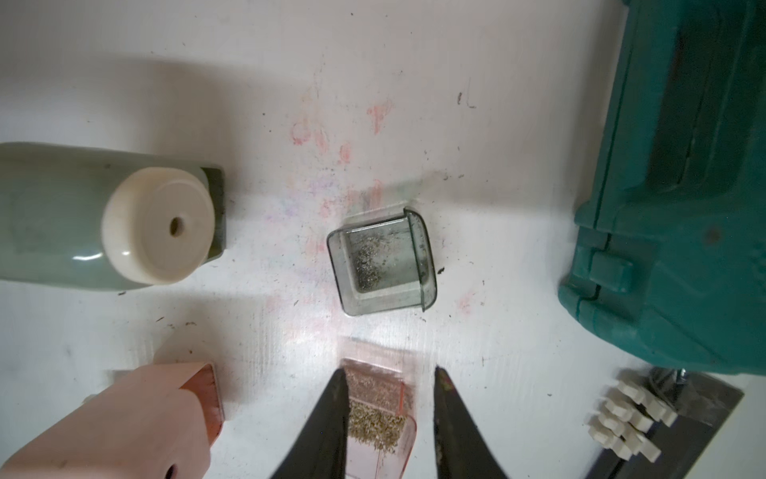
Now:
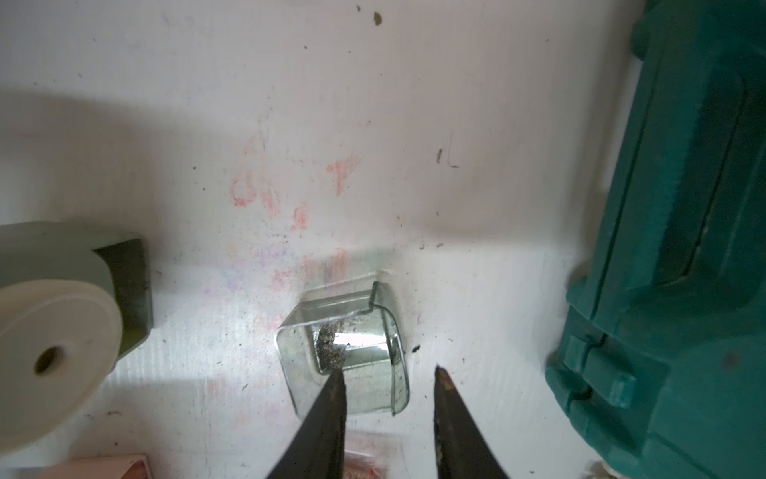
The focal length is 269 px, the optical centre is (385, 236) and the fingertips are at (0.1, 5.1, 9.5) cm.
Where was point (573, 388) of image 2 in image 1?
[583, 295]
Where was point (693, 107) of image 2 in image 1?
[671, 30]
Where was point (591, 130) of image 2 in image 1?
[590, 73]
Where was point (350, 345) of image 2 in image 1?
[385, 264]
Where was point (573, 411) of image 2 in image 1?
[581, 310]
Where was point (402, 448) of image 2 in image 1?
[429, 366]
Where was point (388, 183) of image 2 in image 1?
[417, 123]
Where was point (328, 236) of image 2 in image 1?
[367, 169]
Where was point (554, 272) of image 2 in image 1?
[562, 201]
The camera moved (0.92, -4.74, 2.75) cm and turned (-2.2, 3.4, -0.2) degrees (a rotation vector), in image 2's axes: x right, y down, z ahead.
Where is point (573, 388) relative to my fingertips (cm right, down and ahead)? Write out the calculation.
Same point in image 1: (583, 295)
Lens distortion: small
Corrected for the turn = (583, 295) rotated by (2.2, -3.4, 0.2) degrees = (558, 283)
Parallax in y = 283 - 388 = -105 px
Pixels from centre = 283 - 236 = 47 px
Depth = (focal length × move down - pixels from centre × move ahead) / parallax = (269 × (-4.74) - 47 × 2.75) / (-105) = (-1275.06 - 129.25) / (-105) = -1404.31 / (-105) = 13.4 cm
Right of the camera ≈ 9.4 cm
Down from the camera ≈ 7.1 cm
From the fingertips = (right, down, depth) - fingertips = (9.4, 7.1, 13.4) - (0.1, 5.1, 9.5) = (9.3, 2.0, 3.9) cm
Between the fingers? no
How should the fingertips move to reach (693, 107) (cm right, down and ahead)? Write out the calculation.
Same point in image 1: (671, 30)
Lens distortion: small, but non-square pixels can throw off triangulation
Estimated depth ≈ 9.9 cm
Right of the camera ≈ 11.4 cm
Down from the camera ≈ -4.4 cm
From the fingertips = (right, down, depth) - fingertips = (11.4, -4.4, 9.9) - (0.1, 5.1, 9.5) = (11.3, -9.5, 0.4) cm
Between the fingers? no
